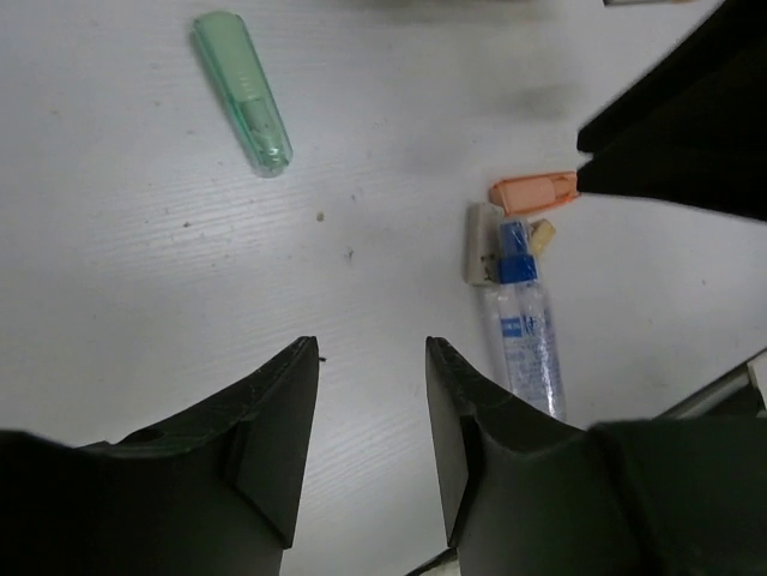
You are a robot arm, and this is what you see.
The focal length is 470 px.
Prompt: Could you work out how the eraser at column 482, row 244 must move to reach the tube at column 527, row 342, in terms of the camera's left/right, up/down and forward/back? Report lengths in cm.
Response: 2.6 centimetres right, 6.2 centimetres down, 1.0 centimetres back

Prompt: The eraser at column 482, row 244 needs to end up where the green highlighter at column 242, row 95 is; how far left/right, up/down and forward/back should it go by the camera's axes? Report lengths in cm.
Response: 13.6 centimetres left, 7.1 centimetres up, 5.9 centimetres back

